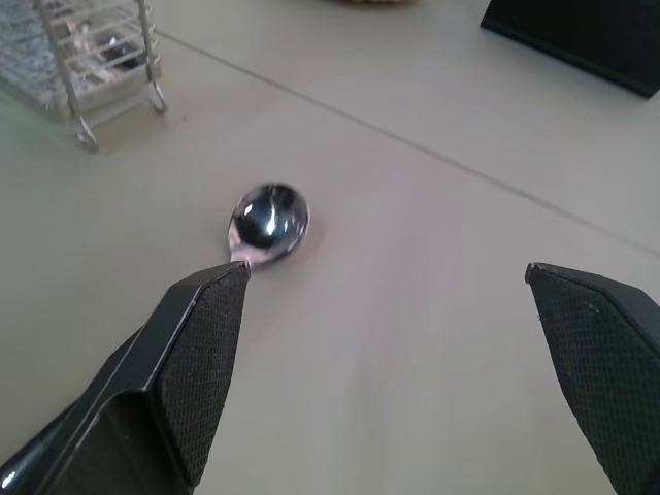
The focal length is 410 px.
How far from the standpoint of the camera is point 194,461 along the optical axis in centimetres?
6.7

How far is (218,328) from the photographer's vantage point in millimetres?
80

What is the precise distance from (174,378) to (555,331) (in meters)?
0.079

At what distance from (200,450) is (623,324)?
75 mm

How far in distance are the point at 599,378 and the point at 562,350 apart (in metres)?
0.013

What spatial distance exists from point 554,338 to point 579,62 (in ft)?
1.545

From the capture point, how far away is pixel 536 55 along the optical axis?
0.479m

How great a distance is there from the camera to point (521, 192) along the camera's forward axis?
1.002 feet

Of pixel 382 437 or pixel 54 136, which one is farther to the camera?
pixel 54 136

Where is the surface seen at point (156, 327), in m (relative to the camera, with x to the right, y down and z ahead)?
(-0.028, 0.013, 0.067)

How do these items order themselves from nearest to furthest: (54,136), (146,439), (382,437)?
(146,439) < (382,437) < (54,136)

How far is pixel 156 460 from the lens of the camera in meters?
0.062

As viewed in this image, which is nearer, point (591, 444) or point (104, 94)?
point (591, 444)

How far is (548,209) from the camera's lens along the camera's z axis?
29.9 centimetres

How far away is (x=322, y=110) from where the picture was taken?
12.41 inches

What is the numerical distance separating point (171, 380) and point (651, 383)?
0.240ft

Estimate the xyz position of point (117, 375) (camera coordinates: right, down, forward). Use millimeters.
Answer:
(-30, 19, 59)

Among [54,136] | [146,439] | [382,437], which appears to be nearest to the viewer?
[146,439]

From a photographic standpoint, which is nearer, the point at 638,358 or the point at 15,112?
the point at 638,358

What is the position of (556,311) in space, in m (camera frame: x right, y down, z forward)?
(0.051, 0.014, 0.089)

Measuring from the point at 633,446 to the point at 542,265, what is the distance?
1.66 inches

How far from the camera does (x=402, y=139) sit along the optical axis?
0.314 m

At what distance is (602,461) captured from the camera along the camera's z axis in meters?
0.072
